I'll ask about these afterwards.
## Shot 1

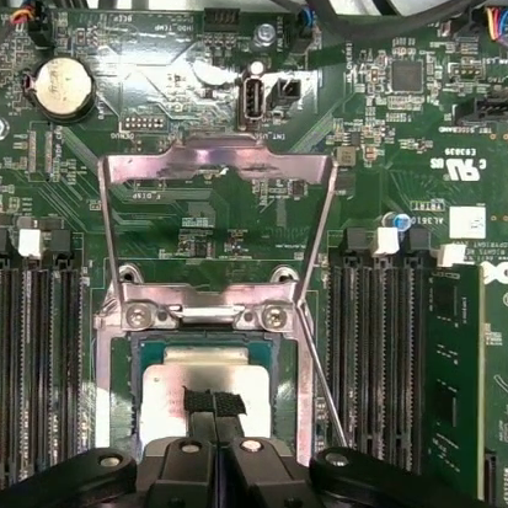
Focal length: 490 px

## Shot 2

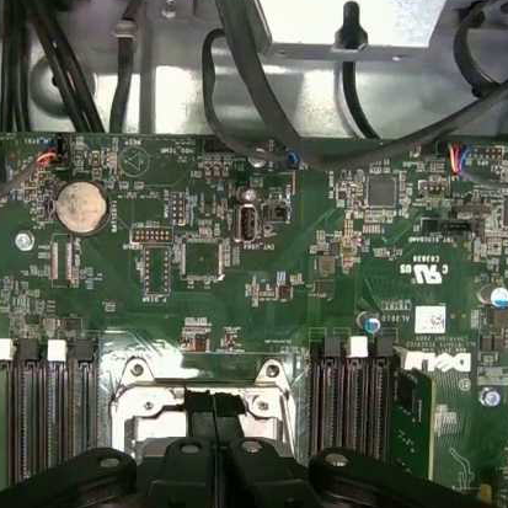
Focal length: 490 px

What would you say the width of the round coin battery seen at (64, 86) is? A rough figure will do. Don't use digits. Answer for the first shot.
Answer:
two centimetres
